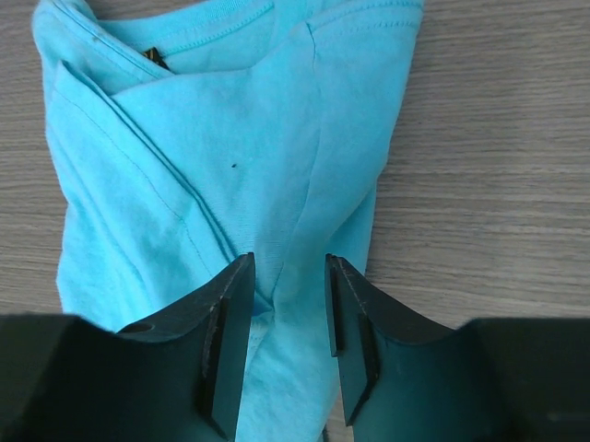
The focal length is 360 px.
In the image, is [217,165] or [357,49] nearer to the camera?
[357,49]

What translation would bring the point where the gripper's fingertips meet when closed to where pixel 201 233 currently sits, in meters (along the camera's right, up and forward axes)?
(-0.041, 0.012, 0.019)

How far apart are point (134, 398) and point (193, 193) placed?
129 mm

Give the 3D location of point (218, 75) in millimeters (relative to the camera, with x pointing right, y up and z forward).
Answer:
(-36, 68, 167)

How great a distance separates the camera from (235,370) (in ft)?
0.344

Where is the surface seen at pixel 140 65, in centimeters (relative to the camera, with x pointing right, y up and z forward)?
(-7.9, 7.9, 18.2)

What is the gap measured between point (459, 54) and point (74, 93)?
0.597 feet

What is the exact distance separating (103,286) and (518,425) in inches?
8.56

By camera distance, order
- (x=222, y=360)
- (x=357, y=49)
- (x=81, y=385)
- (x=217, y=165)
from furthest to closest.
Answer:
1. (x=217, y=165)
2. (x=357, y=49)
3. (x=222, y=360)
4. (x=81, y=385)

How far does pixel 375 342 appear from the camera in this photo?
2.39 inches

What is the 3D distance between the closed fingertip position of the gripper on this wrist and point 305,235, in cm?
1.4

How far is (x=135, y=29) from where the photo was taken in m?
0.191

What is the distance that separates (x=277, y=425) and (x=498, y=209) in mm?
140

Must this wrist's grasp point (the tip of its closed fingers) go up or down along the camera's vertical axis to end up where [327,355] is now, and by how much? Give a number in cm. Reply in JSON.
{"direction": "down", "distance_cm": 4.1}

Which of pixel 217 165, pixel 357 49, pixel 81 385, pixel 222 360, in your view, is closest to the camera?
pixel 81 385

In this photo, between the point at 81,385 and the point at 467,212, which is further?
the point at 467,212

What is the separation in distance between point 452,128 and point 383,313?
111 mm

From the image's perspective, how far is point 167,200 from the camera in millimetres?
171

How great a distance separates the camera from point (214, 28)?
0.593 feet

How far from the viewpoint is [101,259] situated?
20.1 cm

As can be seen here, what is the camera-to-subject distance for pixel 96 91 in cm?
17.7

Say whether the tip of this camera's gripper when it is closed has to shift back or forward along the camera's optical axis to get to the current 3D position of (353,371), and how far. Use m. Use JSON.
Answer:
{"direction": "back", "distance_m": 0.063}

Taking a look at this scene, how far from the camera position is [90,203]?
0.189m

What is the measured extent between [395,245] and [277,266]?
0.058 metres

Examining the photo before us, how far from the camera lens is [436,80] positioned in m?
0.161

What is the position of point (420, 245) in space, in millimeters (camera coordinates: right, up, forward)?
(58, -12, 168)
